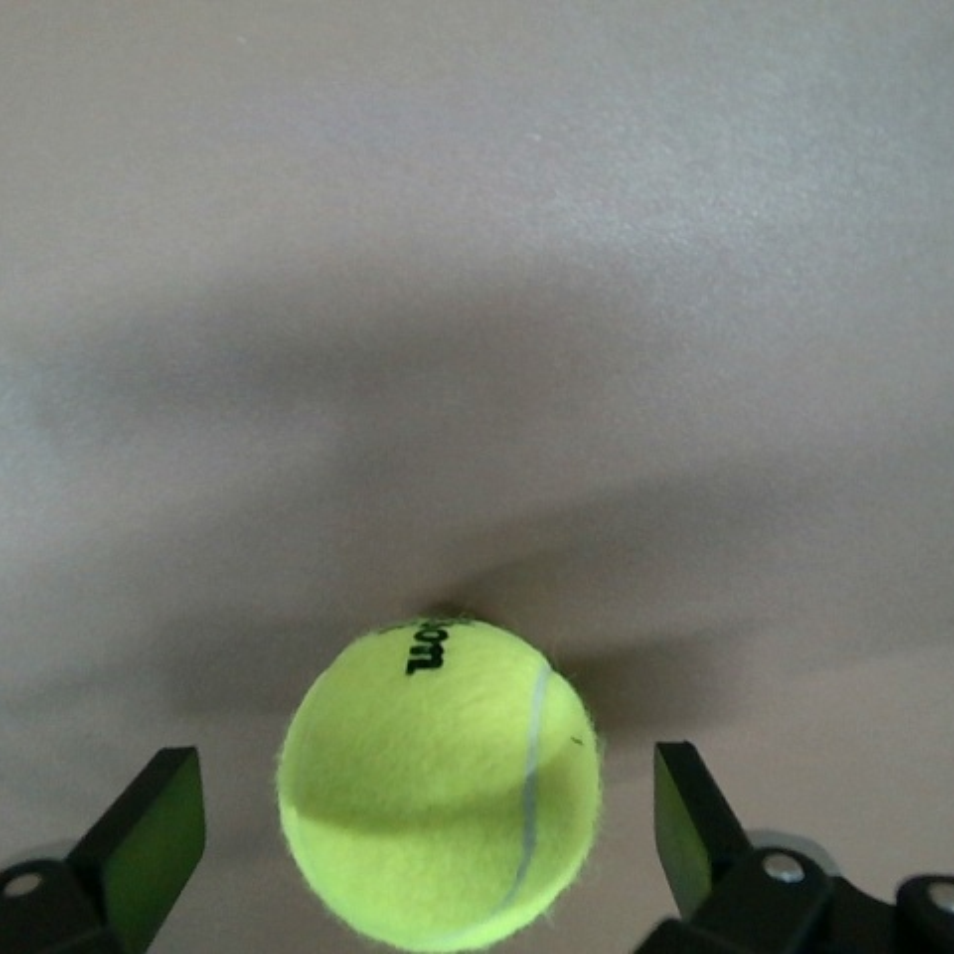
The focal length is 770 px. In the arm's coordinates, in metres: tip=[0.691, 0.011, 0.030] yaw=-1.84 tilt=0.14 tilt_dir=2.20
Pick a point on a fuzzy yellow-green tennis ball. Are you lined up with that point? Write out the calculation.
Fuzzy yellow-green tennis ball: pixel (440, 782)
Spot straight below the gripper: (429, 760)
Gap right in the image ≈ 0.005 m
Gap up in the image ≈ 0.008 m (measured parallel to the ground, though from here the point appears below the landing spot)
Image right, in the arm's axes = (cos(yaw), sin(yaw)) = (cos(-1.84), sin(-1.84)) = (-0.266, -0.964)
Image up, in the arm's axes = (-sin(yaw), cos(yaw)) = (0.964, -0.266)
Move = gap right · image right + gap up · image up = 0.005 · (-0.266, -0.964) + 0.008 · (0.964, -0.266) = (0.006, -0.007) m
Goal = tip + move = (0.691, 0.011) + (0.006, -0.007) = (0.697, 0.004) m
Distance to move = √(0.006² + (-0.007)²) = 0.009 m
Lined up (within 0.02 m)? 0.009 < 0.02, so yes
